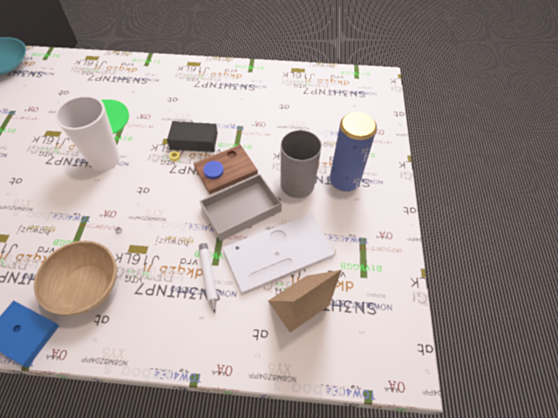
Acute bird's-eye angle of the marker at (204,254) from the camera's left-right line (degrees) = 76
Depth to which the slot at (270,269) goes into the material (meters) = 0.003
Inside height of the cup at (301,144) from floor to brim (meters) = 0.093
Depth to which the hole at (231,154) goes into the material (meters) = 0.007
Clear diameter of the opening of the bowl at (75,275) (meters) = 0.103
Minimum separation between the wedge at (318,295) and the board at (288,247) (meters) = 0.010
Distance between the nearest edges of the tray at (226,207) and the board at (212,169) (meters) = 0.016
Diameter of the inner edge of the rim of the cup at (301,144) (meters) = 0.059
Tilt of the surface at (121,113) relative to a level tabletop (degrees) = 0
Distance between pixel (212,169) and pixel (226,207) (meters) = 0.072
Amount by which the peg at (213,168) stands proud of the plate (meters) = 0.008
